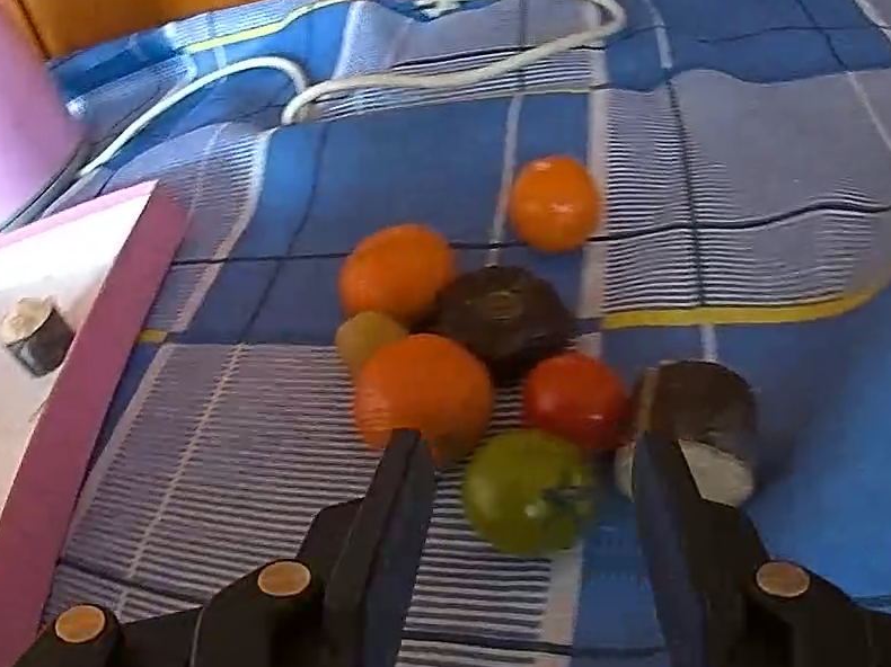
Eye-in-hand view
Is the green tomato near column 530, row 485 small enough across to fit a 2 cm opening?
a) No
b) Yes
a)

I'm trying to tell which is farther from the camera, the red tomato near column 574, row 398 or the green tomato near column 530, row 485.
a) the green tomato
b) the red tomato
b)

